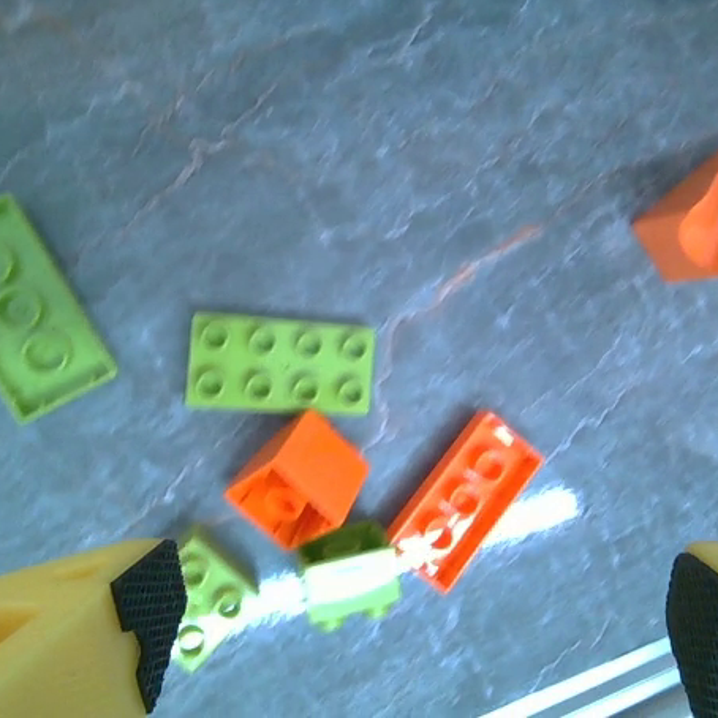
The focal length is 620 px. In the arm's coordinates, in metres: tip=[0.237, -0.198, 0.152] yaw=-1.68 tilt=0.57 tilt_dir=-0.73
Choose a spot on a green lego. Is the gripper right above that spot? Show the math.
Green lego: at (350, 566)
Spot straight below the gripper: (303, 449)
Gap right in the picture ≈ 0.013 m
Gap up in the picture ≈ -0.039 m
Picture right, in the arm's axes = (cos(yaw), sin(yaw)) = (cos(-1.68), sin(-1.68)) = (-0.109, -0.994)
Picture up, in the arm's axes = (-sin(yaw), cos(yaw)) = (0.994, -0.109)
Move = gap right × picture right + gap up × picture up = 0.013 × (-0.109, -0.994) + (-0.039) × (0.994, -0.109) = (-0.040, -0.009) m
Target = tip + move = (0.237, -0.198) + (-0.040, -0.009) = (0.197, -0.207) m
Length of the move = √((-0.040)² + (-0.009)²) = 0.041 m
Lined up (within 0.02 m)? 0.041 ≥ 0.02, so no
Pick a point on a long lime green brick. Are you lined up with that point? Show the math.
Long lime green brick: at (5, 294)
Spot straight below the gripper: (303, 449)
Gap right in the picture ≈ -0.088 m
Gap up in the picture ≈ 0.051 m
Picture right, in the arm's axes = (cos(yaw), sin(yaw)) = (cos(-1.68), sin(-1.68)) = (-0.109, -0.994)
Picture up, in the arm's axes = (-sin(yaw), cos(yaw)) = (0.994, -0.109)
Move = gap right × picture right + gap up × picture up = -0.088 × (-0.109, -0.994) + 0.051 × (0.994, -0.109) = (0.060, 0.082) m
Target = tip + move = (0.237, -0.198) + (0.060, 0.082) = (0.297, -0.116) m
Length of the move = √(0.060² + 0.082²) = 0.102 m
Lined up (within 0.02 m)? 0.102 ≥ 0.02, so no
